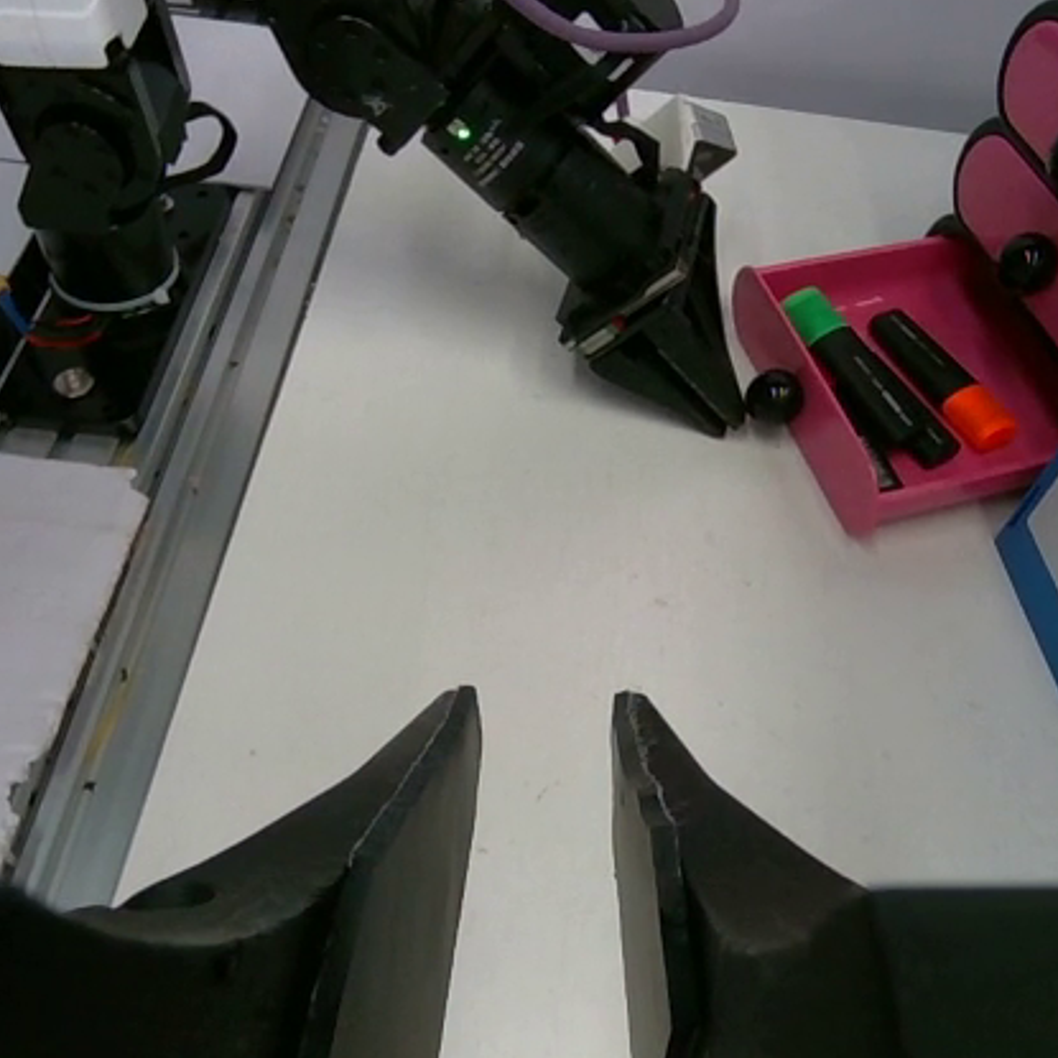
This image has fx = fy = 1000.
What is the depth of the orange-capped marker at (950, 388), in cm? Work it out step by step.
True span ≈ 9.9 cm
Endpoints: (879, 317), (1005, 443)
Apparent span = √((1005 - 879)² + (443 - 317)²) = 178 px
Depth = focal length · true span / apparent span = 1000 · 9.9 / 178 = 55.6 cm
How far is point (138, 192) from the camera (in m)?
0.463
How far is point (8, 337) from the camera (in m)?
0.522
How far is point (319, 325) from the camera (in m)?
0.554
